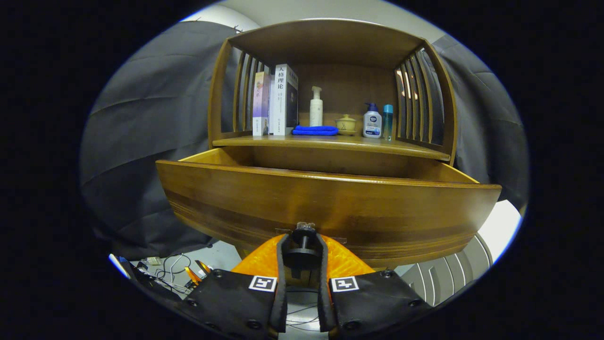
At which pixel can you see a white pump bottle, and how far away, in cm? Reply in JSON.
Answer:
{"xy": [316, 107], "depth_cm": 46.5}

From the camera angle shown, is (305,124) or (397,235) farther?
(305,124)

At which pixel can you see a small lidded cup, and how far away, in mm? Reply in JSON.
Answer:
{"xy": [345, 124], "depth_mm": 468}

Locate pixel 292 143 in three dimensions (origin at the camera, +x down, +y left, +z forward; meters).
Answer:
(-0.068, 0.024, 0.273)

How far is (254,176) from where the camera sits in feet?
0.438

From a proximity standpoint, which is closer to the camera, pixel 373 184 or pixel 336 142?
pixel 373 184

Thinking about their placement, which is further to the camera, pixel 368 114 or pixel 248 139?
pixel 368 114

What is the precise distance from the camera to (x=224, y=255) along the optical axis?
765 millimetres

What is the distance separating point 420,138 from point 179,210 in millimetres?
587

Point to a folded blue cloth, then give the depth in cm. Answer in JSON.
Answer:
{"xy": [315, 129], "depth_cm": 43.8}

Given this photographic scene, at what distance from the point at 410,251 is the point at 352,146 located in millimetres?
209

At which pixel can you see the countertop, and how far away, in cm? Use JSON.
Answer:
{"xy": [330, 141], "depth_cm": 26.0}

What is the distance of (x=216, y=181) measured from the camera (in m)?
0.147

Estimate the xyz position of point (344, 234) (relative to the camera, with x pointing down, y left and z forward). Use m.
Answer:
(0.067, -0.039, 0.140)

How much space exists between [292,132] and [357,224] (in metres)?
0.414

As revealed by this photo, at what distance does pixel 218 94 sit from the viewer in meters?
0.283

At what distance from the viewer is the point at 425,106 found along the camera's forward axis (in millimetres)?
285

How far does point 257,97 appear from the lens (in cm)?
38.6

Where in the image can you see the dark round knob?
(303, 246)

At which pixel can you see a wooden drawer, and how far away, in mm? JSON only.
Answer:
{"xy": [325, 203], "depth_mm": 130}

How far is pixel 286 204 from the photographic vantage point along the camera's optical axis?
0.138 metres

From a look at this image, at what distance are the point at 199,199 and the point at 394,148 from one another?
31.6 centimetres

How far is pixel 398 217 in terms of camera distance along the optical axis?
0.122m
